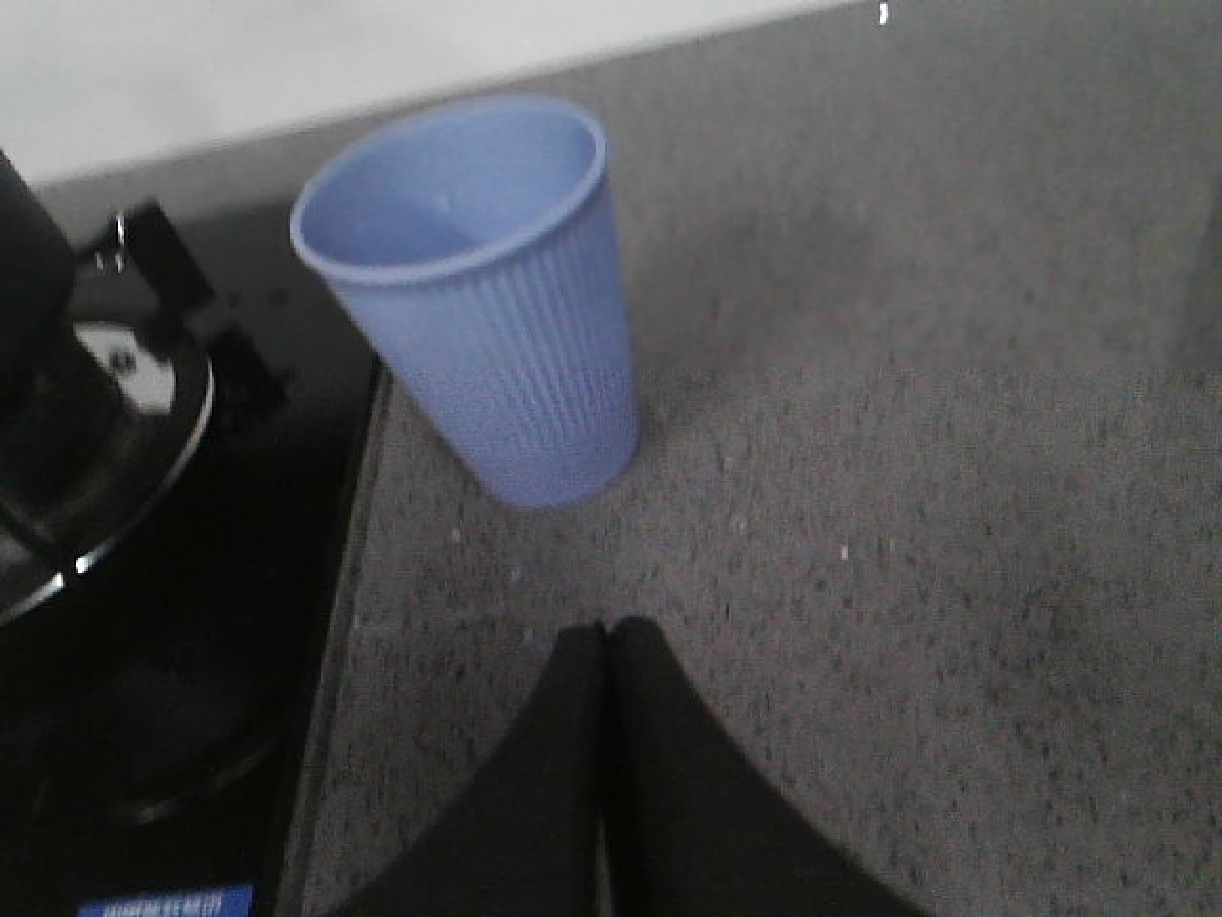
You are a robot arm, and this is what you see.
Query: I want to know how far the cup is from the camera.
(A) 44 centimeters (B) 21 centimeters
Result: B
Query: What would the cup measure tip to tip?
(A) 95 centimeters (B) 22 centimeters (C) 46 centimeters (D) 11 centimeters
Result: D
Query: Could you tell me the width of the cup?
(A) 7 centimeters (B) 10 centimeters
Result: A
